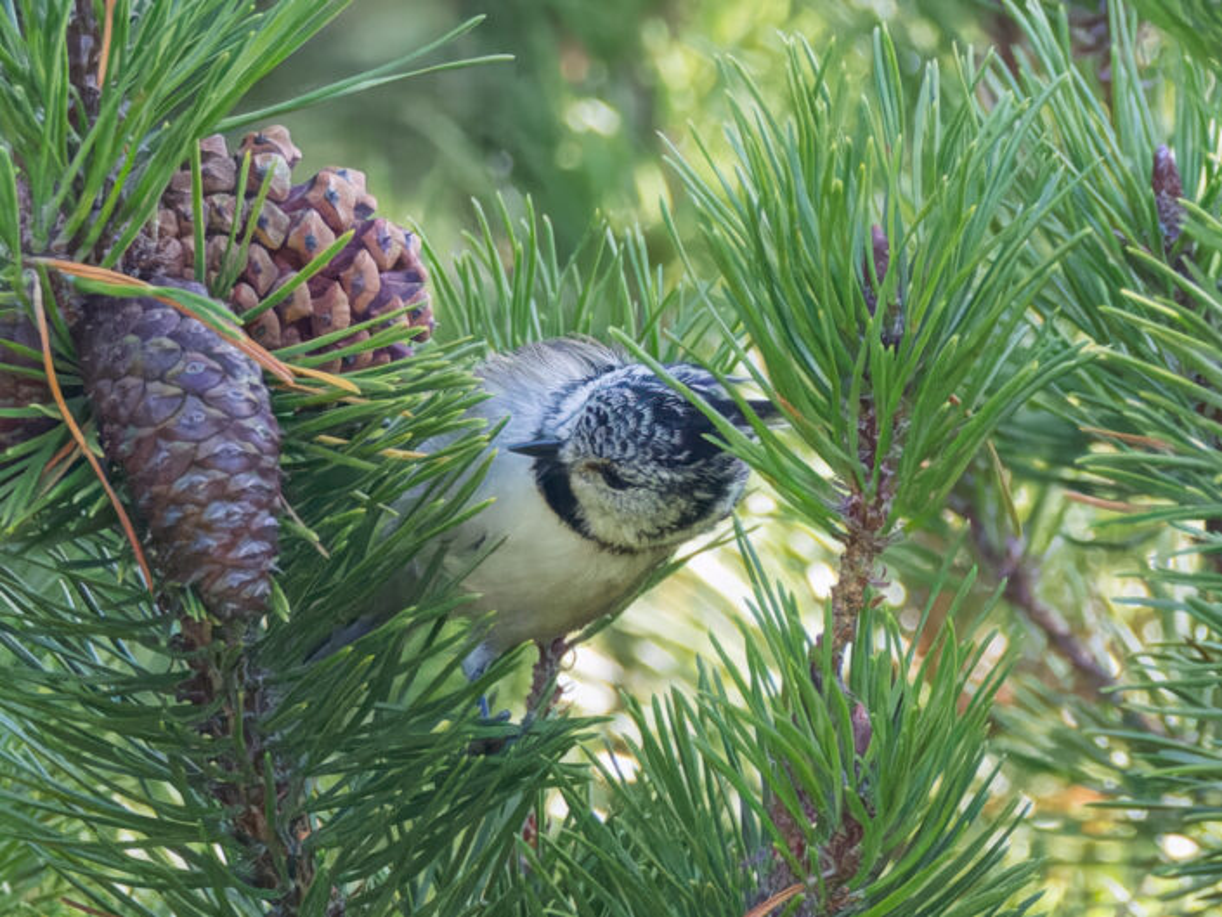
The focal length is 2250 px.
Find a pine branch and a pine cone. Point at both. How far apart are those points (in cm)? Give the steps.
Pine branch: pixel (1030, 602), depth ≈ 47.0 cm
Pine cone: pixel (188, 444), depth ≈ 27.7 cm
Offset in the image plane ≈ 14.3 cm
Depth offset = 47.0 - 27.7 = 19.3 cm
Straight-line distance = sqrt(offset in the image plane^2 + depth offset^2) = sqrt(14.3^2 + 19.3^2) = 24.0 cm
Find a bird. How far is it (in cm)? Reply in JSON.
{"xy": [583, 489], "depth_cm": 40.5}
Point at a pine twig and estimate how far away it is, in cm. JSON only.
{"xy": [860, 496], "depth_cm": 29.6}
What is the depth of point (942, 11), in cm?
47.8
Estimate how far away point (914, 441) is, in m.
0.29
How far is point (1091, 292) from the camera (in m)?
0.34
